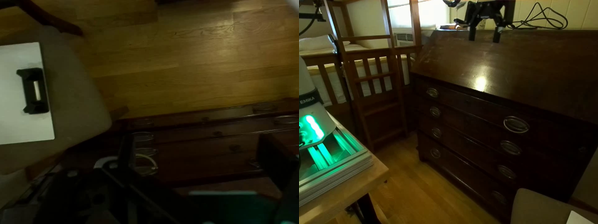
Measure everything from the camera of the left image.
As seen in the photo, which lies farther from the camera: the point at (297, 206) or the black handle at (30, 92)? Use a full sentence.
Between the point at (297, 206) and the black handle at (30, 92), the object deeper in the scene is the black handle at (30, 92).
As seen in the photo, which lies farther from the camera: the point at (262, 95) or the point at (3, 77)? Use a full sentence.
Between the point at (262, 95) and the point at (3, 77), the object deeper in the scene is the point at (262, 95).
As seen in the photo, which lies farther from the camera: the point at (59, 83) or the point at (124, 42)? Use a full sentence.
Between the point at (59, 83) and the point at (124, 42), the object deeper in the scene is the point at (124, 42).
So how far away from us is the point at (273, 67) in this picture? Use a full sentence.
The distance between the lens and the point at (273, 67) is 115.5 cm.
camera to the point at (254, 92) distance pls
Use a full sentence.
In this image, the depth of the point at (254, 92) is roughly 117.8 cm.
What's the 3D distance the point at (3, 77) to the black handle at (30, 92)? Use a full sentence.
The segment joining the point at (3, 77) and the black handle at (30, 92) has a length of 9.9 cm.
